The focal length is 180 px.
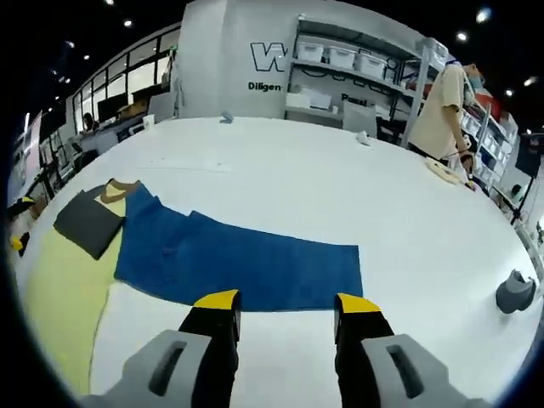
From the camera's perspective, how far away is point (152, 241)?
0.641 ft

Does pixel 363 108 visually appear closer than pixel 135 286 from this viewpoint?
No

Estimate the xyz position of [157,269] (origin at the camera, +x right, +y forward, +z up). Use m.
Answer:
(-0.146, 0.167, -0.067)

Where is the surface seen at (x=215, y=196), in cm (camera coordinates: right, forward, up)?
(-11.2, 28.7, 2.7)

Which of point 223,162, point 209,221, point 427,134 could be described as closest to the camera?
point 209,221

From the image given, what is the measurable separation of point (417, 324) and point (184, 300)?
26.6 centimetres

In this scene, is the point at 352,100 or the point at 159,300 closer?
the point at 159,300

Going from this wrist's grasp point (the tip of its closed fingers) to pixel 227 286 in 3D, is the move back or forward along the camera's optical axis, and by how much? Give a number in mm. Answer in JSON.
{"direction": "forward", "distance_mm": 44}

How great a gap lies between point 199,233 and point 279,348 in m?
0.17

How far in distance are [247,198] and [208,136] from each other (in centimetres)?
40.1

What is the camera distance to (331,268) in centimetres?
20.2

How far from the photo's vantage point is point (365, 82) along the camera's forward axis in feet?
5.59

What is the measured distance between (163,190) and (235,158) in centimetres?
18.7

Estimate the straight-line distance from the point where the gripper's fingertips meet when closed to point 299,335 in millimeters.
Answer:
60

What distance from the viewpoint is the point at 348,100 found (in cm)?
201.0

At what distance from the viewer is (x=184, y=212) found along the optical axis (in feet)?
0.83

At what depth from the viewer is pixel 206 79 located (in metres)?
1.73

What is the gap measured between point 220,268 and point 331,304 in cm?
12.6

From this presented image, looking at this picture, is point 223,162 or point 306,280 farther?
point 223,162

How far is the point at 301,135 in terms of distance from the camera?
62.0cm

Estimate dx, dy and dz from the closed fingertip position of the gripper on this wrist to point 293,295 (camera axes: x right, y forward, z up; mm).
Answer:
(1, 44, -30)

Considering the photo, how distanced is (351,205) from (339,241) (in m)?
0.10

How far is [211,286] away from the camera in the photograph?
6.59 inches

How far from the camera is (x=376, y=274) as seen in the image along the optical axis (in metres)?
0.20

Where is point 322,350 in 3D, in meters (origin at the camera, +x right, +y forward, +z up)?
(0.037, 0.127, -0.126)

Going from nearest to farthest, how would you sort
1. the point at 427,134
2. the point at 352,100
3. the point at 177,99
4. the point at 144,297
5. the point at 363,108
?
1. the point at 144,297
2. the point at 427,134
3. the point at 363,108
4. the point at 177,99
5. the point at 352,100

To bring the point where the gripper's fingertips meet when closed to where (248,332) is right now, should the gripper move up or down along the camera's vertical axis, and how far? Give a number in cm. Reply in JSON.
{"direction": "down", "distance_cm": 5.5}
